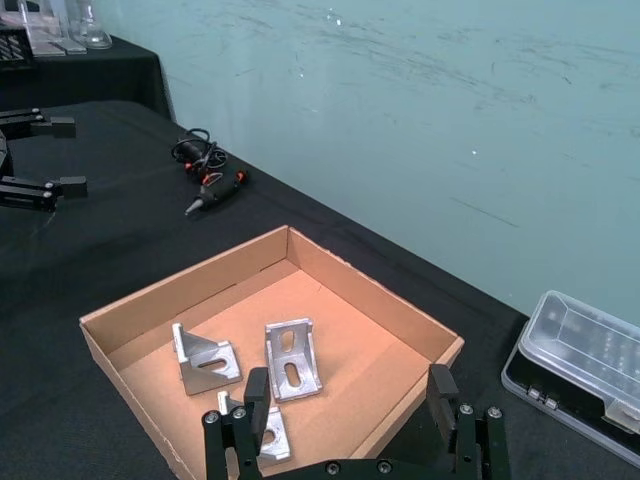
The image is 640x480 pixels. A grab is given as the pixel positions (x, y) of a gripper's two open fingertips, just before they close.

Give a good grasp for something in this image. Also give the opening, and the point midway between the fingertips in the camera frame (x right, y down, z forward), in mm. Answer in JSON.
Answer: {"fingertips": [[188, 322], [208, 411]], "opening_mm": 79, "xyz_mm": [-87, 88, 282]}

